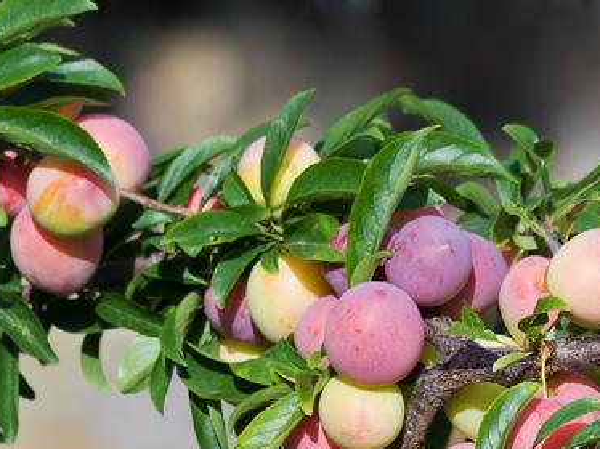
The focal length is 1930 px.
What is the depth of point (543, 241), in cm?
70.8
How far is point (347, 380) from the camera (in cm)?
63.1
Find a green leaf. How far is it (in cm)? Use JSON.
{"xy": [37, 133], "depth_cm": 69.7}
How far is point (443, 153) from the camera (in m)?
0.677
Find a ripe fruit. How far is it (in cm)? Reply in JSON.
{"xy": [374, 334], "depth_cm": 61.4}
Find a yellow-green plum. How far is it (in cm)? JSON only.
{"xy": [599, 276], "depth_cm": 61.5}
